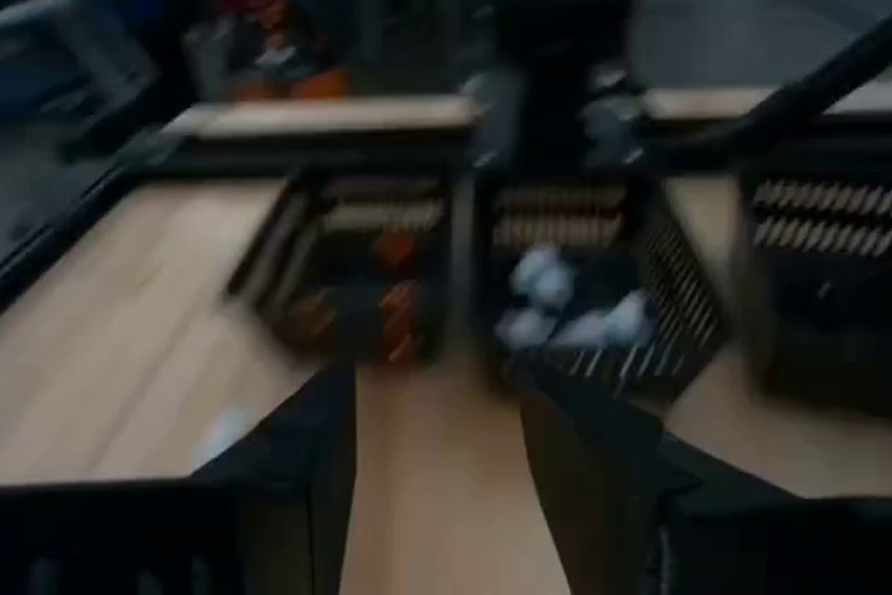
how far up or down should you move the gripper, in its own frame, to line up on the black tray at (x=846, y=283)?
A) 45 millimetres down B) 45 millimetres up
A
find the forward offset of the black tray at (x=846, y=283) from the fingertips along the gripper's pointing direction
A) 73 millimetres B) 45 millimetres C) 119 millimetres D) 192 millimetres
D
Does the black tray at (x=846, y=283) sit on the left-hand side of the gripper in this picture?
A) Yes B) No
B
